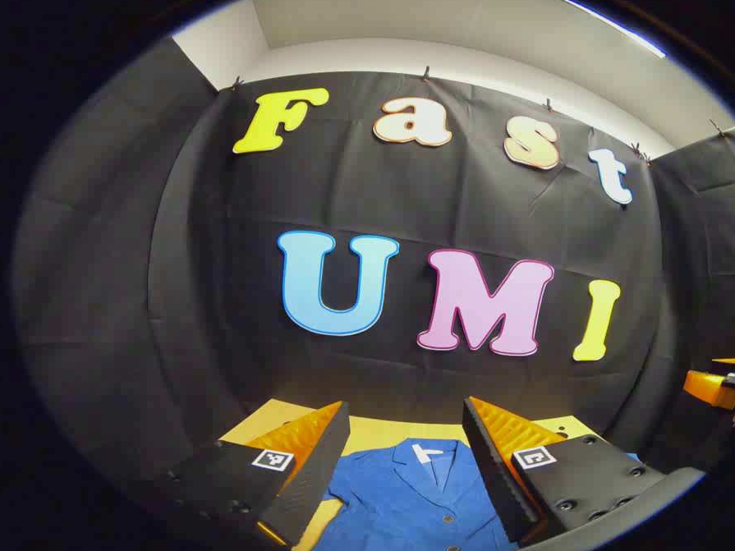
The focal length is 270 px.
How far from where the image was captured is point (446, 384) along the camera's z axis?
2.223ft

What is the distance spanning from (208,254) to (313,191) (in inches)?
16.23

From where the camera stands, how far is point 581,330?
60.5cm

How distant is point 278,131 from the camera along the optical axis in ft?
2.408

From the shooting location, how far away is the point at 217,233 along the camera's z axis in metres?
0.746

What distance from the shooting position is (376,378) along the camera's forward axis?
27.64 inches

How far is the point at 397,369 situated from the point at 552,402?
556 millimetres

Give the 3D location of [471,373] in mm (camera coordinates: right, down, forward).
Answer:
(296, 321, 666)

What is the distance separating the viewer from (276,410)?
2.290 ft

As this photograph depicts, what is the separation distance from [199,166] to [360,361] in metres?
0.933

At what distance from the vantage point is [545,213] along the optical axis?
0.626 metres

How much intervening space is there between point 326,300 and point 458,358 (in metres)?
0.413

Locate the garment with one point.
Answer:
(411, 505)

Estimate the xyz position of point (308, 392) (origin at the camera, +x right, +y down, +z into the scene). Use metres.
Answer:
(-0.197, 0.408, 0.736)

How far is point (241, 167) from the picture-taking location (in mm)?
746
